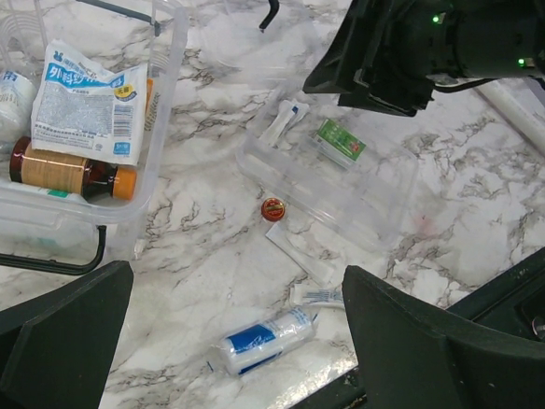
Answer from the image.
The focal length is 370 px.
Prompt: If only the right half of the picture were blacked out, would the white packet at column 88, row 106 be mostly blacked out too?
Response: No.

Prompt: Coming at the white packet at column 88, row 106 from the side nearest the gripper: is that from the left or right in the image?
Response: Right.

